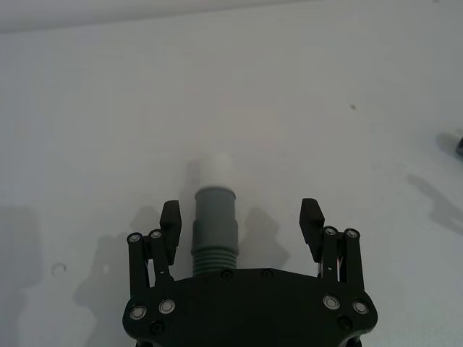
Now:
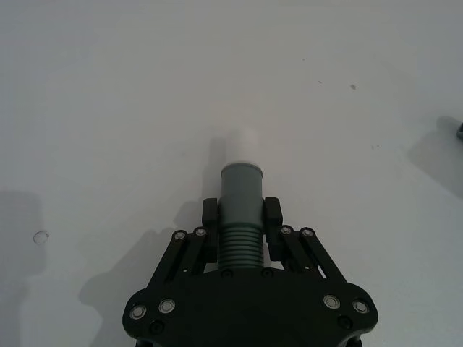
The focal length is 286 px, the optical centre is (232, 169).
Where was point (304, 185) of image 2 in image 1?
hidden
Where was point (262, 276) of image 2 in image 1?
on the gripper
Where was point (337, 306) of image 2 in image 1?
on the gripper
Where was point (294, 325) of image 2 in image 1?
on the gripper
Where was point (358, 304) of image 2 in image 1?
on the gripper
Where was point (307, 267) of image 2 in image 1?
on the gripper
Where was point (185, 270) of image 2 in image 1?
on the gripper
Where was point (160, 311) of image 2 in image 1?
on the gripper
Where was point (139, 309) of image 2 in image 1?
on the gripper
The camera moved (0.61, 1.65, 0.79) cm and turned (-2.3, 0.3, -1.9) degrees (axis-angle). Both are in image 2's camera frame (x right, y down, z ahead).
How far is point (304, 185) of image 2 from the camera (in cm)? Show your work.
In image 1: hidden, so can't triangulate
Depth by eye: about 18.0 cm
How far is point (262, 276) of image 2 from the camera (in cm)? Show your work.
In image 1: it moves with the camera, so can't triangulate
Depth by eye: about 11.9 cm
